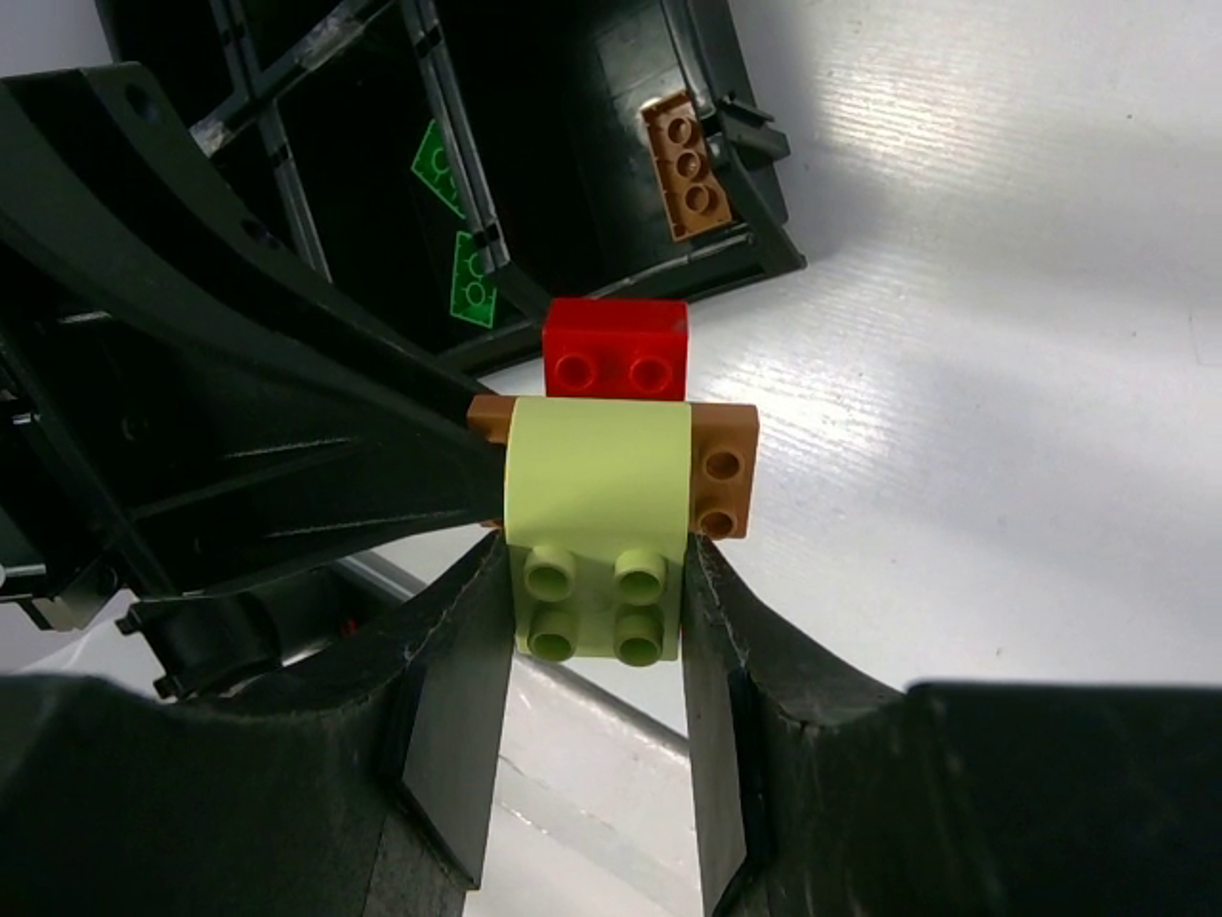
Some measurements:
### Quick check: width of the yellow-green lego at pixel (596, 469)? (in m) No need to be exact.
0.03

